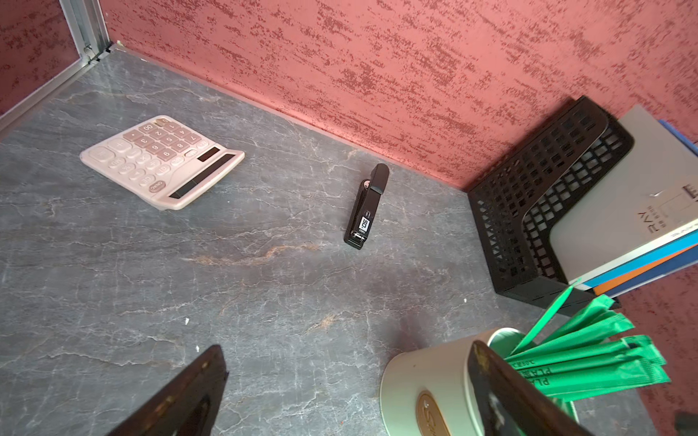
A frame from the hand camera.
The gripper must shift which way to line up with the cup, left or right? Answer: right
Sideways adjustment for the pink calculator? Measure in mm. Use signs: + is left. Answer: 231
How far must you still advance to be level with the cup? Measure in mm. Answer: 78
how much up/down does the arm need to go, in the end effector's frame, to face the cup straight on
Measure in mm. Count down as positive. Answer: 146
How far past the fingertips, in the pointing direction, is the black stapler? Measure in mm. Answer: 295
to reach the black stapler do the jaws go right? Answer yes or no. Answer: Yes
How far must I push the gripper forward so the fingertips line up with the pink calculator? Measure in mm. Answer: 242
